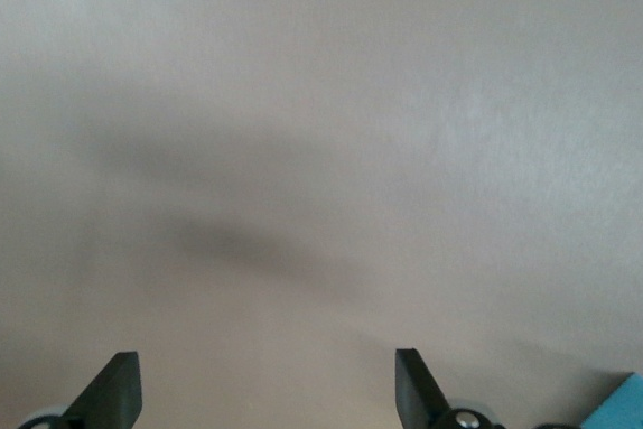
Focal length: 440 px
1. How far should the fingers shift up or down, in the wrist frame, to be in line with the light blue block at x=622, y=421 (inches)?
down: 3.2
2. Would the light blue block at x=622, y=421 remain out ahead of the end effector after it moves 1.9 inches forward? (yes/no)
Yes
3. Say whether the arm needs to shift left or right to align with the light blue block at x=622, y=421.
right
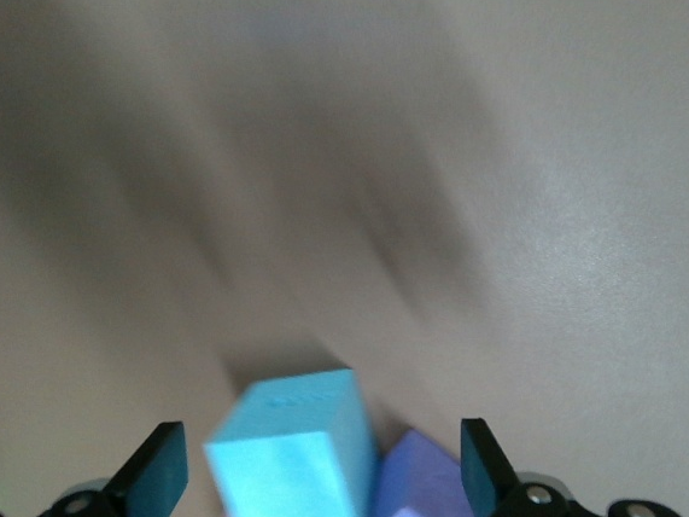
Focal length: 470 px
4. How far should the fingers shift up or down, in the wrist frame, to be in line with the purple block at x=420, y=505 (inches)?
down: 2.1
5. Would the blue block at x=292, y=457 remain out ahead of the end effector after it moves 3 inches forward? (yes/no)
No
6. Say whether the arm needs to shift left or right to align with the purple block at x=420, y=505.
right
